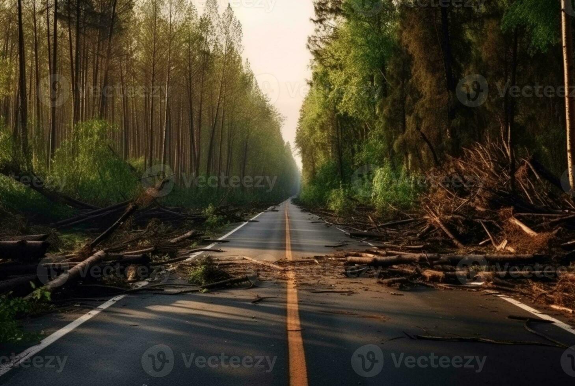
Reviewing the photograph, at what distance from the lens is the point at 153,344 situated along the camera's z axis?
19.1 ft

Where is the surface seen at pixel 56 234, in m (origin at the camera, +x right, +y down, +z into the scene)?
(-6.43, 1.16, 14.80)

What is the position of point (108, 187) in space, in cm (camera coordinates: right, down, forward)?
(-796, -24, 2367)

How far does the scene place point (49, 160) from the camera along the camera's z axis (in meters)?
27.5

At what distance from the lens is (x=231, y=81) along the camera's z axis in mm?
56156

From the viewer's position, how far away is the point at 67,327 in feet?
21.5

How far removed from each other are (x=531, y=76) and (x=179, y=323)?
1185 inches

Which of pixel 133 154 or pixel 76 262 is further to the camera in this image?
pixel 133 154

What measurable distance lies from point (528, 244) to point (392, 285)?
9.52ft

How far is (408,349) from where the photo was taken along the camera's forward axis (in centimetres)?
564

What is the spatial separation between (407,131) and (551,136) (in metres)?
8.39

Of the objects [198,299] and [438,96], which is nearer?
[198,299]

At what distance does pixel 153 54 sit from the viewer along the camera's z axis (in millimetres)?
41594

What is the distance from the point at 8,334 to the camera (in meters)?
5.86

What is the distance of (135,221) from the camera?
67.3 ft

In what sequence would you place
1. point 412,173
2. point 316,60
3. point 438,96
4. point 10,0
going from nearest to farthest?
point 438,96 < point 412,173 < point 10,0 < point 316,60

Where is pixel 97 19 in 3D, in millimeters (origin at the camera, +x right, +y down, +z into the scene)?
(-10733, -9811, 30000)

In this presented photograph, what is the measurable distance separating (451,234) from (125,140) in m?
37.4

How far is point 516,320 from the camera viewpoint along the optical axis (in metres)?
7.07

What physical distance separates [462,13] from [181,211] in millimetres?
16511

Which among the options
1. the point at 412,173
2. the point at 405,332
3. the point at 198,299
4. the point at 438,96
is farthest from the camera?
the point at 412,173

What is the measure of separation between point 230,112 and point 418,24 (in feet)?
134

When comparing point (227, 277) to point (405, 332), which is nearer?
point (405, 332)
